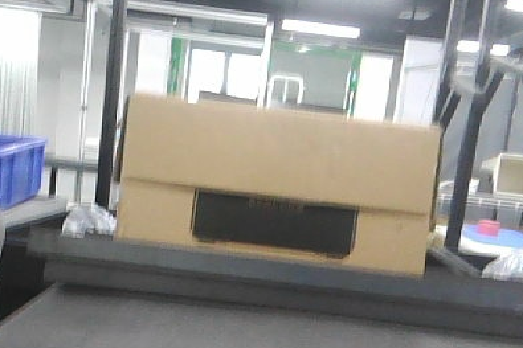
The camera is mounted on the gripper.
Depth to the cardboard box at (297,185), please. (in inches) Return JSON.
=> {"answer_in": 35.3}
